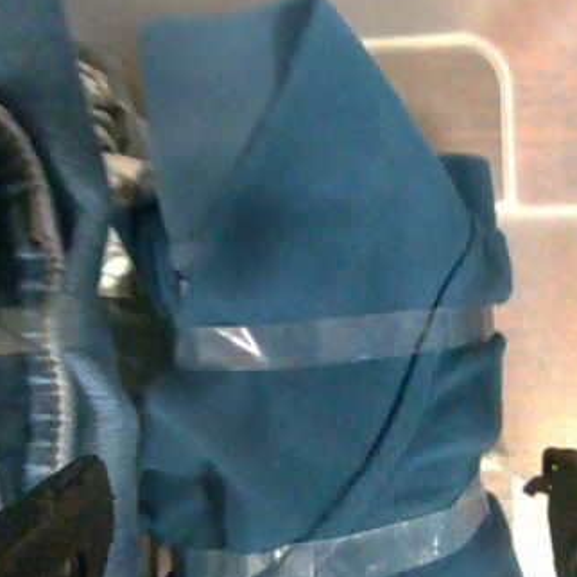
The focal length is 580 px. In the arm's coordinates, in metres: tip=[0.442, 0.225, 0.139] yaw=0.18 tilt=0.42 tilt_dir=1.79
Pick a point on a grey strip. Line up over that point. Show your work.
Grey strip: at (330, 341)
Spot straight below the gripper: (308, 398)
Offset right in the image ≈ 0.006 m
Offset up in the image ≈ 0.016 m
Image right, in the arm's axes = (cos(yaw), sin(yaw)) = (cos(0.18), sin(0.18)) = (0.984, 0.179)
Image up, in the arm's axes = (-sin(yaw), cos(yaw)) = (-0.179, 0.984)
Move = offset right × image right + offset up × image up = 0.006 × (0.984, 0.179) + 0.016 × (-0.179, 0.984) = (0.003, 0.017) m
Target = tip + move = (0.442, 0.225) + (0.003, 0.017) = (0.445, 0.242) m
Length of the move = √(0.003² + 0.017²) = 0.017 m
Already lined up (within 0.02 m)? 0.017 < 0.02, so yes
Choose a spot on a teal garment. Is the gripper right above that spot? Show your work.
Teal garment: at (314, 223)
Spot straight below the gripper: (308, 398)
Offset right in the image ≈ 0.001 m
Offset up in the image ≈ 0.050 m
Image right, in the arm's axes = (cos(yaw), sin(yaw)) = (cos(0.18), sin(0.18)) = (0.984, 0.179)
Image up, in the arm's axes = (-sin(yaw), cos(yaw)) = (-0.179, 0.984)
Move = offset right × image right + offset up × image up = 0.001 × (0.984, 0.179) + 0.050 × (-0.179, 0.984) = (-0.008, 0.049) m
Target = tip + move = (0.442, 0.225) + (-0.008, 0.049) = (0.434, 0.274) m
Length of the move = √((-0.008)² + 0.049²) = 0.050 m
Lined up (within 0.02 m)? 0.050 ≥ 0.02, so no
